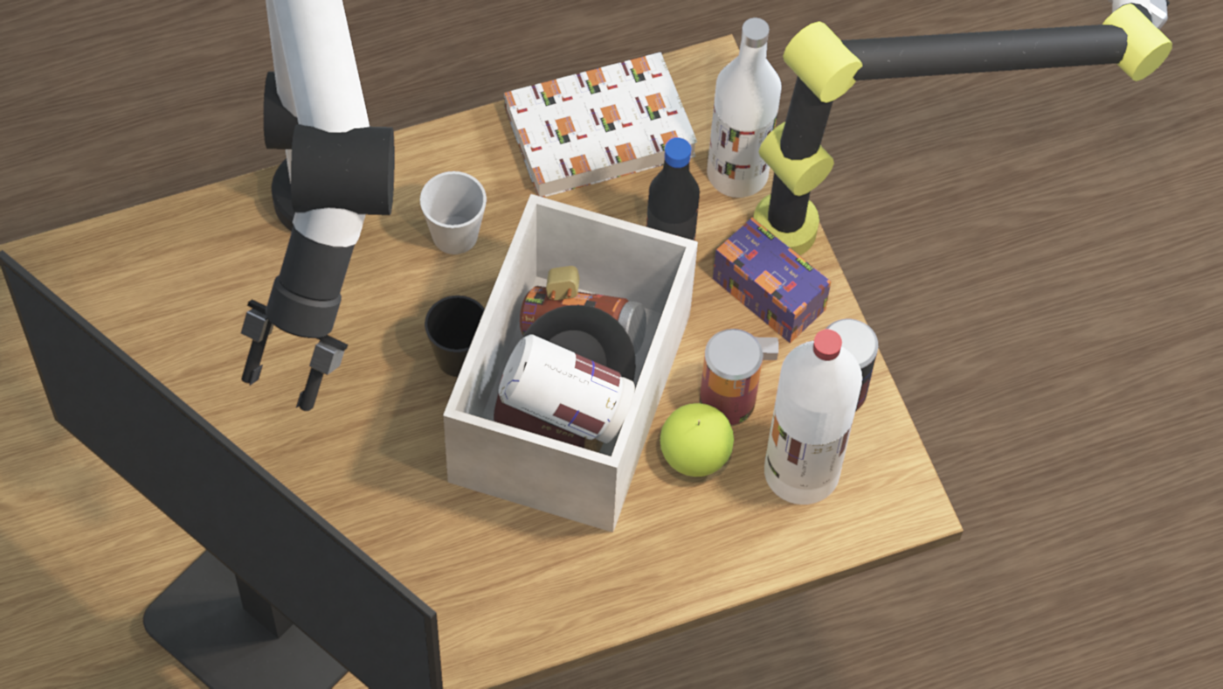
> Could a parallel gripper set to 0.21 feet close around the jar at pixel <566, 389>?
no
